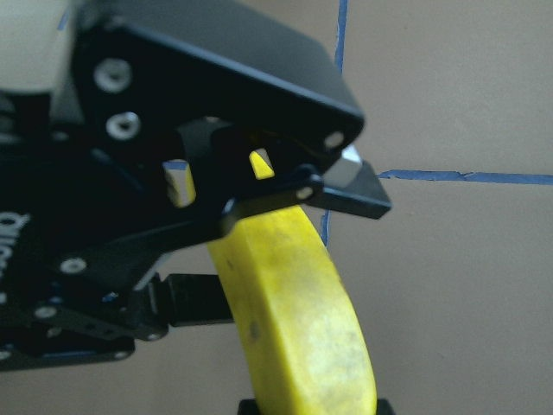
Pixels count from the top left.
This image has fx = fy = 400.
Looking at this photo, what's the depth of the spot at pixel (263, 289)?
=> 5.2 inches
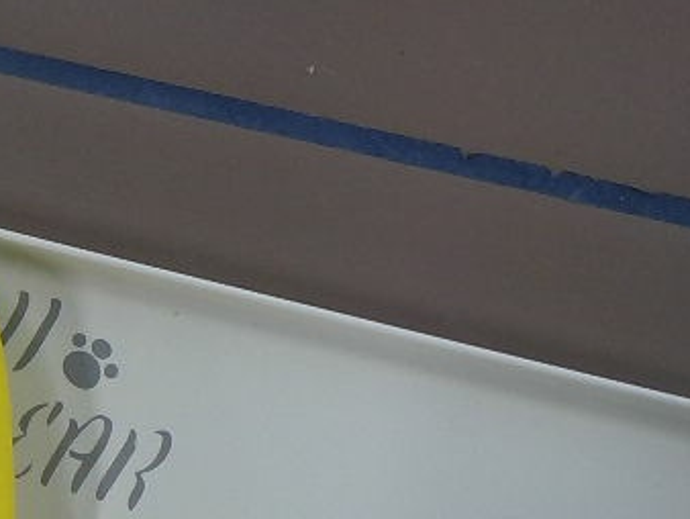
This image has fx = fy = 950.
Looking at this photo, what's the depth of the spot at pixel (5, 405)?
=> 12.9 inches
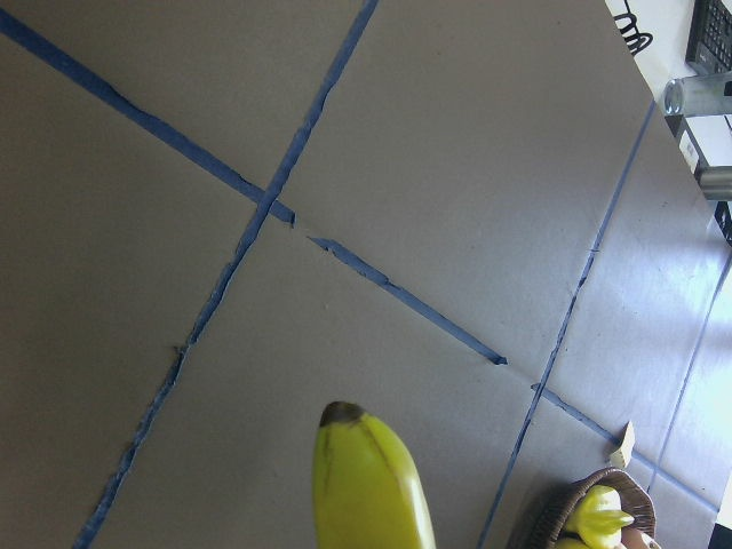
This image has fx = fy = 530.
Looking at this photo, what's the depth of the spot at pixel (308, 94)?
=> 14.2 inches
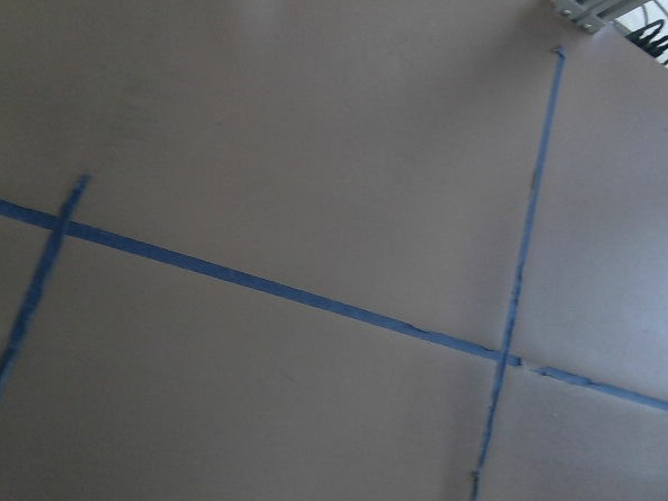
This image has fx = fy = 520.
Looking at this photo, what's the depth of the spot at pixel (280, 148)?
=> 16.8 inches
